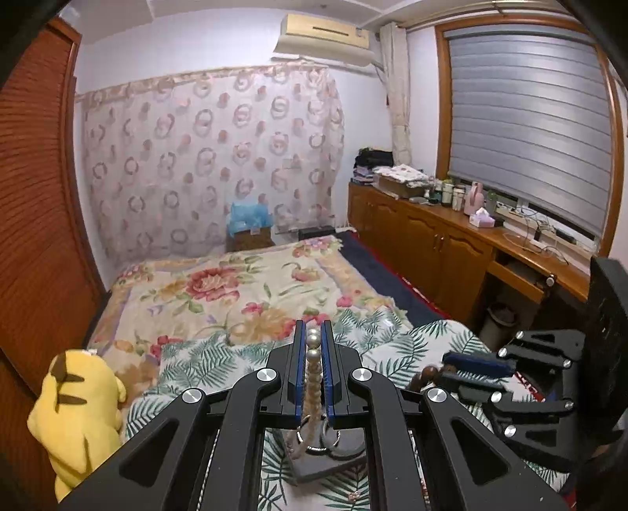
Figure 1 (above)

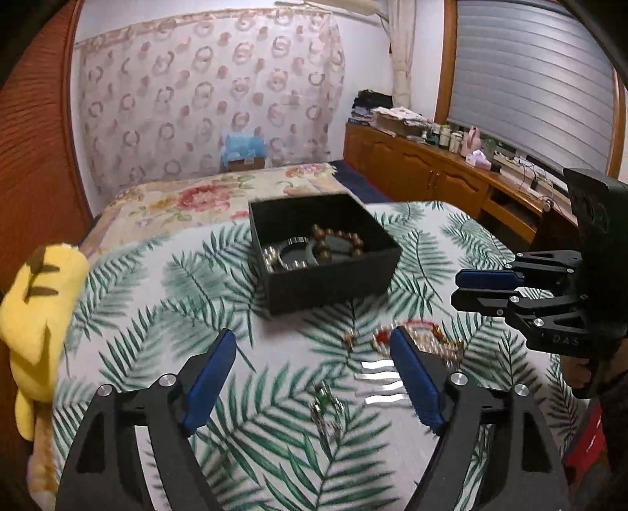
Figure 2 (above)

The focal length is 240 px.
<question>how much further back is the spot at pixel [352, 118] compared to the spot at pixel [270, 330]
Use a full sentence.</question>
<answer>Measured from the camera, the spot at pixel [352, 118] sits behind the spot at pixel [270, 330] by 1.77 meters.</answer>
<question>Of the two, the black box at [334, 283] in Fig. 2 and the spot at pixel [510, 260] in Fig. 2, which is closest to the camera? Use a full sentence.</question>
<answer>Measured from the camera, the closer of the black box at [334, 283] in Fig. 2 and the spot at pixel [510, 260] in Fig. 2 is the black box at [334, 283] in Fig. 2.</answer>
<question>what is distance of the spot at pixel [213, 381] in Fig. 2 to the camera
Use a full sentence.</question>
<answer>The spot at pixel [213, 381] in Fig. 2 is at a depth of 0.08 meters.</answer>
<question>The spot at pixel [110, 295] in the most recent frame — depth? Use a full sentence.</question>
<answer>Looking through the camera, the spot at pixel [110, 295] in the most recent frame is about 0.21 meters away.</answer>
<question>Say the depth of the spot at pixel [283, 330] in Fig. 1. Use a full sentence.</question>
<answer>The depth of the spot at pixel [283, 330] in Fig. 1 is 0.83 meters.</answer>
